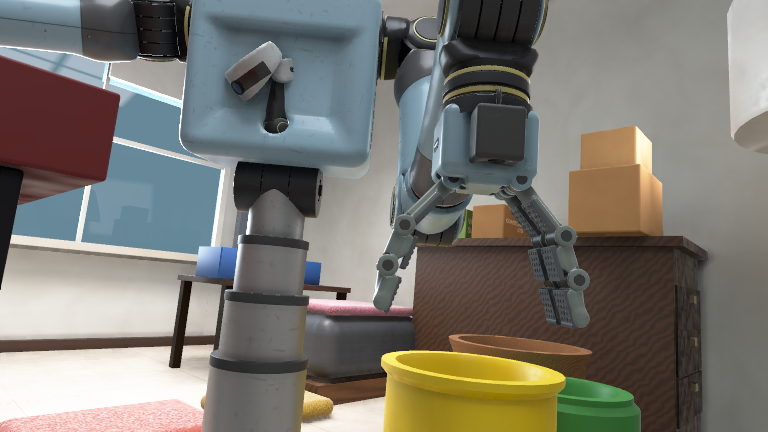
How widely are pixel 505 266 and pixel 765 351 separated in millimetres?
1403

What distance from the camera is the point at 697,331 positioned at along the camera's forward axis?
259.4cm

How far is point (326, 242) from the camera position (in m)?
5.044

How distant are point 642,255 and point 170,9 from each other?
2.365 metres

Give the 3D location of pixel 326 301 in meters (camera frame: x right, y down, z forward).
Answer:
(-0.397, 0.591, 3.203)

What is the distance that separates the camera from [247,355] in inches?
28.46

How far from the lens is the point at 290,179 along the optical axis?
2.576ft

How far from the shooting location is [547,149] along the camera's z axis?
3.494m

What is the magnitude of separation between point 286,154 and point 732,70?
176.8cm

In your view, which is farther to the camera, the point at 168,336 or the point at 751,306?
the point at 168,336

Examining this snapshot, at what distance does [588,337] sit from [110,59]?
2469mm

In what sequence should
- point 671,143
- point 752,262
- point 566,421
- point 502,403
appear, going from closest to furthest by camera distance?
point 502,403
point 566,421
point 752,262
point 671,143

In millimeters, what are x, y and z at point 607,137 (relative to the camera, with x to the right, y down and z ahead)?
(1179, -414, 2444)

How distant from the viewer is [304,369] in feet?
2.518

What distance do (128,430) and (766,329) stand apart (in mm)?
3074

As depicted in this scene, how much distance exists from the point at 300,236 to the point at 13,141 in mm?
616

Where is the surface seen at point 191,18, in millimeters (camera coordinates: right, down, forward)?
(-309, -317, 745)

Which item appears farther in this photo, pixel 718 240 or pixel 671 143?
pixel 671 143

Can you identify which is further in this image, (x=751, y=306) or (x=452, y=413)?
(x=751, y=306)

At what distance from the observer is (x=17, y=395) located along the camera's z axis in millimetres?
2348

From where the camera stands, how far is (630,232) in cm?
224.7

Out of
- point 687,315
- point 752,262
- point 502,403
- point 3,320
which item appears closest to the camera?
point 502,403

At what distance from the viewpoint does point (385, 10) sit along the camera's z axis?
4013 millimetres
